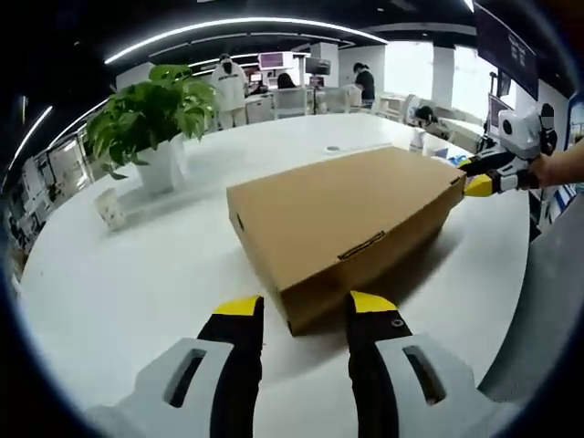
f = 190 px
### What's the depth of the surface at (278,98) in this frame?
95.8 in

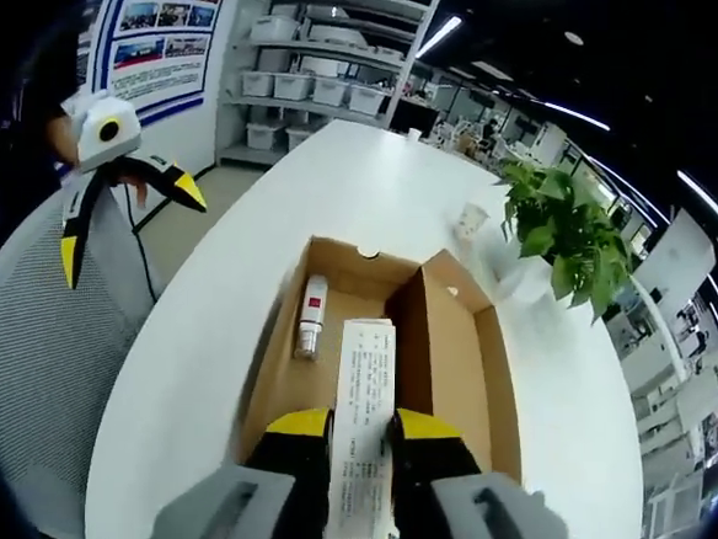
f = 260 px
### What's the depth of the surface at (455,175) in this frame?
42.4 in

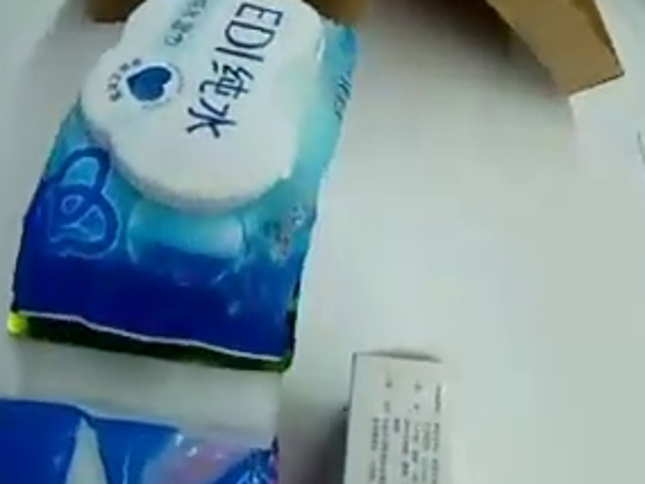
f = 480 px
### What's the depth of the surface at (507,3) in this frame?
8.3 in

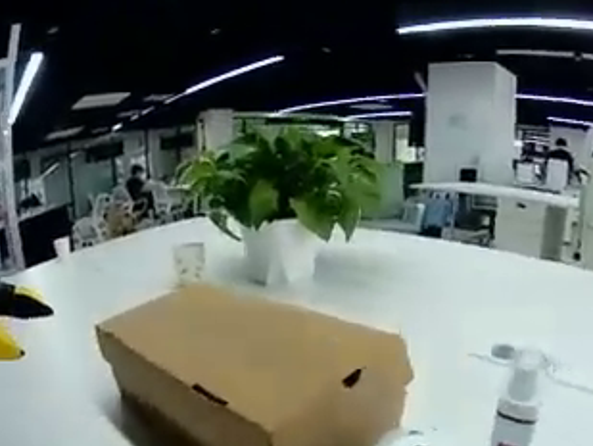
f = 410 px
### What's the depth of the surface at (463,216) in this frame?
168.8 in

